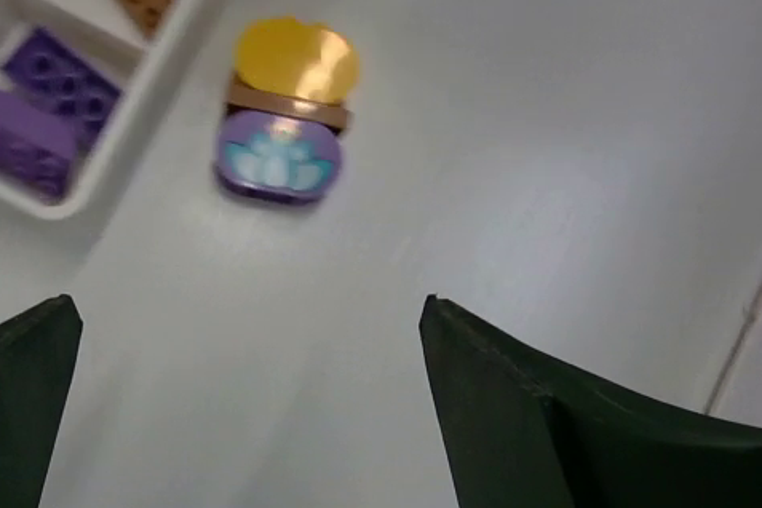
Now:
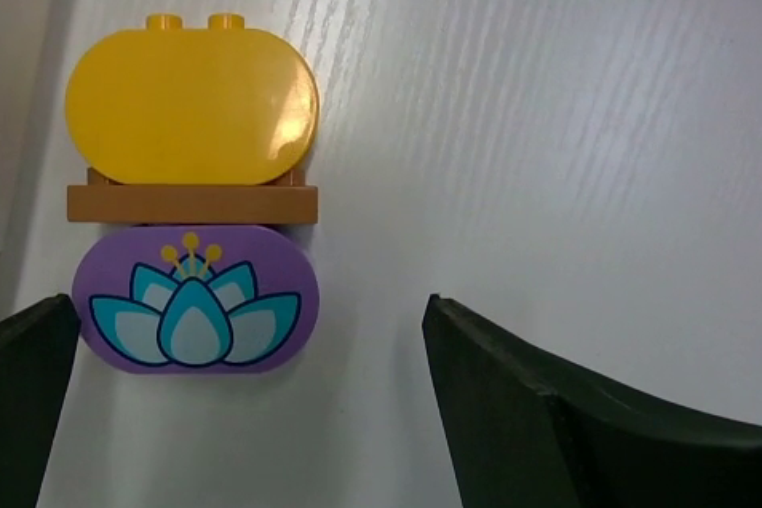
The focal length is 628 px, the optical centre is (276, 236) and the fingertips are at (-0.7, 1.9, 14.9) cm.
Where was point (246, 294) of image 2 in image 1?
[307, 156]
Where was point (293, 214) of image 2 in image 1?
[337, 122]
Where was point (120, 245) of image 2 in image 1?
[247, 119]
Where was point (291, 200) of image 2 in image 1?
[337, 114]
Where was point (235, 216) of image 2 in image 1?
[308, 116]
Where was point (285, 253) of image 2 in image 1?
[330, 140]
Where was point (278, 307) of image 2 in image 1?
[322, 166]
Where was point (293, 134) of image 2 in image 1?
[344, 82]
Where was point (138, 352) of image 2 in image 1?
[245, 174]
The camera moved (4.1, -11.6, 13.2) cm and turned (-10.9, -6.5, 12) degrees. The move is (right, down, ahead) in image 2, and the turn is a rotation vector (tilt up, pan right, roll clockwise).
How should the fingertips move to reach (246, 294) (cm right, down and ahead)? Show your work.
Match in image 1: (307, 156)
Lens distortion: small
Corrected for the turn = (307, 156) rotated by (10.9, 6.5, -12) degrees = (350, 16)
Parallax in y = 16 − 294 = -278 px
Pixels from centre = 16 − 236 = -220 px
Depth = (focal length × move down − pixels from centre × move ahead) ÷ parallax = (628 × (-11.6) − (-220) × 13.2) ÷ (-278) = (-7284.8 − (-2904)) ÷ (-278) = -4380.8 ÷ (-278) = 15.8 cm
Right of the camera = (x − centre x) × depth ÷ focal length = (246 − 276) × 15.8 ÷ 628 = -0.8 cm
Down from the camera = (y − centre y) × depth ÷ focal length = (294 − 236) × 15.8 ÷ 628 = 1.5 cm
Offset = (right, down, depth) − fingertips = (-0.8, 1.5, 15.8) − (-0.7, 1.9, 14.9) = (-0.1, -0.4, 0.9) cm
Between the fingers? maybe
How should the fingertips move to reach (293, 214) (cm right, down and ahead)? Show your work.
Match in image 1: (337, 122)
Lens distortion: small
Corrected for the turn = (337, 122) rotated by (10.9, 6.5, -12) degrees = (375, -29)
Parallax in y = -29 − 214 = -243 px
Pixels from centre = -29 − 236 = -265 px
Depth = (focal length × move down − pixels from centre × move ahead) ÷ parallax = (628 × (-11.6) − (-265) × 13.2) ÷ (-243) = (-7284.8 − (-3498)) ÷ (-243) = -3786.8 ÷ (-243) = 15.6 cm
Right of the camera = (x − centre x) × depth ÷ focal length = (293 − 276) × 15.6 ÷ 628 = 0.4 cm
Down from the camera = (y − centre y) × depth ÷ focal length = (214 − 236) × 15.6 ÷ 628 = -0.5 cm
Offset = (right, down, depth) − fingertips = (0.4, -0.5, 15.6) − (-0.7, 1.9, 14.9) = (1.1, -2.4, 0.7) cm
Between the fingers? no
